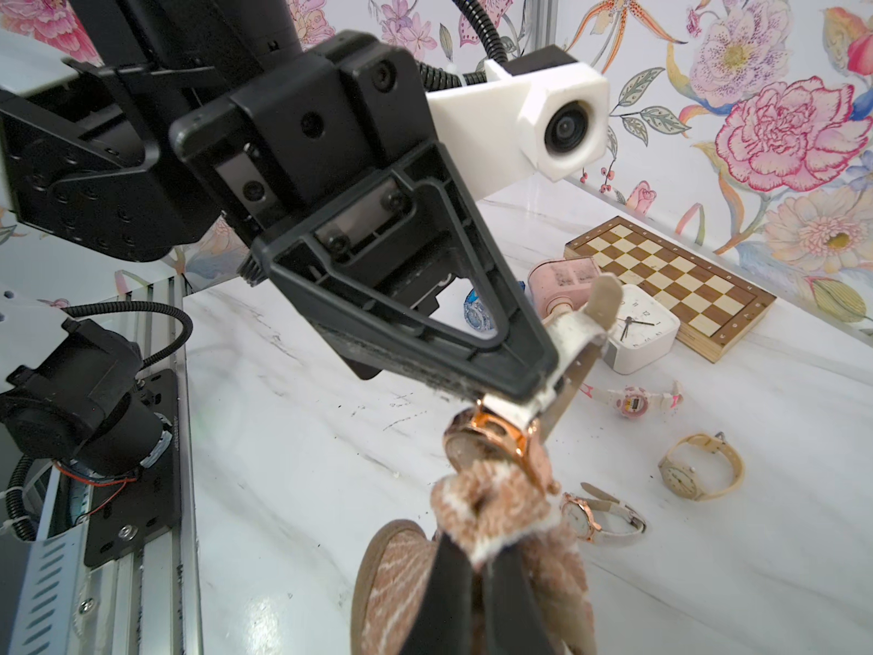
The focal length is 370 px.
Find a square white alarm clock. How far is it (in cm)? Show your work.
Location: (644, 331)
Opposite edges: (631, 372), (653, 298)
Apparent span = sqrt((653 - 631)^2 + (372 - 298)^2) = 77 px
True span: about 9.3 cm
Distance from the camera = focal length * true span / apparent span = 370 * 9.3 / 77 = 44.7 cm
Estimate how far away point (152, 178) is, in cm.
14.0
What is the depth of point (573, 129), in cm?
14.3
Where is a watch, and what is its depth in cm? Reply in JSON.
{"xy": [676, 474], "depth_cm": 32.7}
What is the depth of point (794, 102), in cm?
45.2
